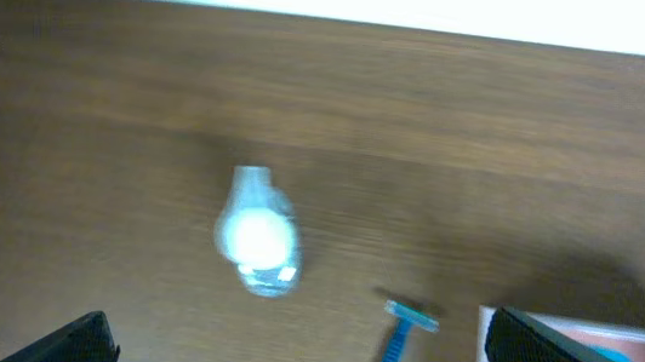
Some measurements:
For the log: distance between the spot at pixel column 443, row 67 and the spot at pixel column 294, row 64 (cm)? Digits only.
15.9
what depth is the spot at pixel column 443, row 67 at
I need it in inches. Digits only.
16.8
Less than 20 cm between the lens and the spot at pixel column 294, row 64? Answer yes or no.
No.
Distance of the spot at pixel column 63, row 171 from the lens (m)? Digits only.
0.407
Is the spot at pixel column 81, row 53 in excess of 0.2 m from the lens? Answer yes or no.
Yes.
